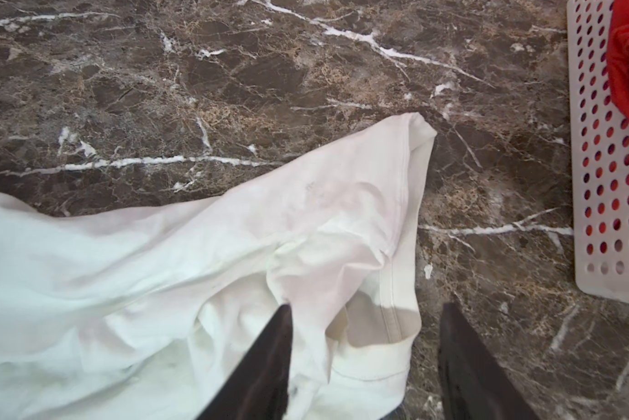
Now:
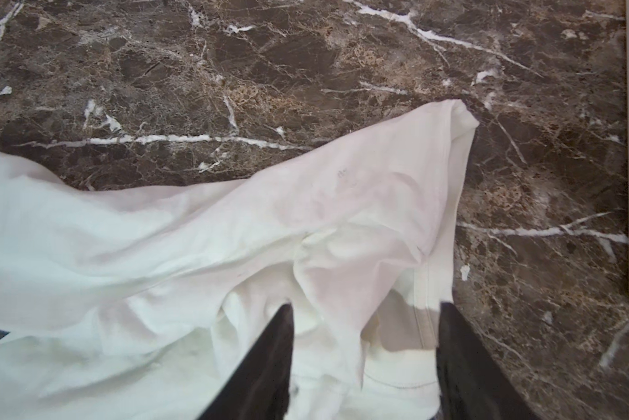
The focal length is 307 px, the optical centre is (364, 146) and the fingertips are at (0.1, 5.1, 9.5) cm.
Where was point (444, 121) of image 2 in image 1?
[403, 133]
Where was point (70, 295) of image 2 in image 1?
[48, 320]
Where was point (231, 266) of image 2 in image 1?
[206, 279]
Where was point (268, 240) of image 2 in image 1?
[241, 253]
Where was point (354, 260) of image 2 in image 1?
[323, 266]
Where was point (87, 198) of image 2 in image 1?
[63, 224]
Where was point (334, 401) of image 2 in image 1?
[305, 398]
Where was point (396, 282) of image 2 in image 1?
[362, 284]
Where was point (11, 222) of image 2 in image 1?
out of view
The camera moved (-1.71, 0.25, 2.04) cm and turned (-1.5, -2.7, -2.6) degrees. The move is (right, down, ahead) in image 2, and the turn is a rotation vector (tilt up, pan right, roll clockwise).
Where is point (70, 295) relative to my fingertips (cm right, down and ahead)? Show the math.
Same point in image 1: (48, 320)
Lens distortion: small
Corrected for the turn = (48, 320) rotated by (1.5, 2.7, 2.6) degrees = (73, 289)
Disparity in y = 289 − 295 = -6 px, too small to triangulate
Depth ≈ 20.3 cm
Right of the camera ≈ -19.5 cm
Down from the camera ≈ 9.2 cm
From the fingertips = (right, down, depth) − fingertips = (-19.5, 9.2, 20.3) − (0.1, 5.1, 9.5) = (-19.6, 4.1, 10.8) cm
Between the fingers? no
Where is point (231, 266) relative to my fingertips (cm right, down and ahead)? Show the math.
Same point in image 1: (206, 279)
Lens distortion: small
Corrected for the turn = (206, 279) rotated by (1.5, 2.7, 2.6) degrees = (220, 260)
Disparity in x = 220 − 231 = -11 px
Pixels from centre = 220 − 364 = -144 px
Depth = (focal length × move right − pixels from centre × move ahead) / disparity = (307 × (-1.71) − (-144) × 2.04) / (-11) = (-524.97 − (-293.76)) / (-11) = -231.21 / (-11) = 21.0 cm
Right of the camera ≈ -9.1 cm
Down from the camera ≈ 7.6 cm
From the fingertips = (right, down, depth) − fingertips = (-9.1, 7.6, 21.0) − (0.1, 5.1, 9.5) = (-9.2, 2.5, 11.5) cm
Between the fingers? no
